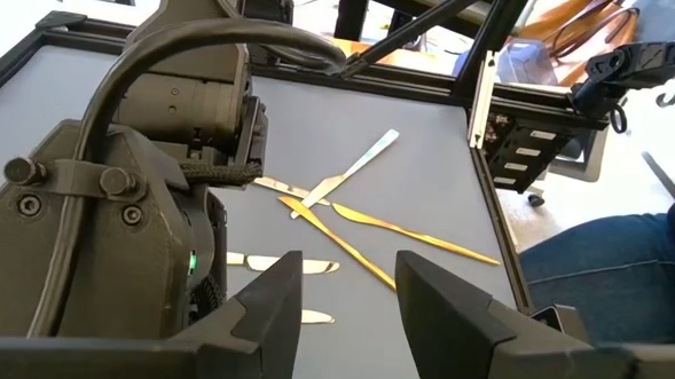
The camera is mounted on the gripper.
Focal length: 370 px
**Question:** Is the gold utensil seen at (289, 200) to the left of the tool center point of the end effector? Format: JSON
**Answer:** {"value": true}

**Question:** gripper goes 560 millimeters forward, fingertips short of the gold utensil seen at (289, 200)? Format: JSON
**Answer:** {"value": false}

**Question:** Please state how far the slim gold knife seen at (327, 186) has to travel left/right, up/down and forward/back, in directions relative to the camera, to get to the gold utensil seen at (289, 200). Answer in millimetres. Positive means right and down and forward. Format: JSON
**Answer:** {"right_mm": -49, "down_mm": 20, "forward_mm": -24}

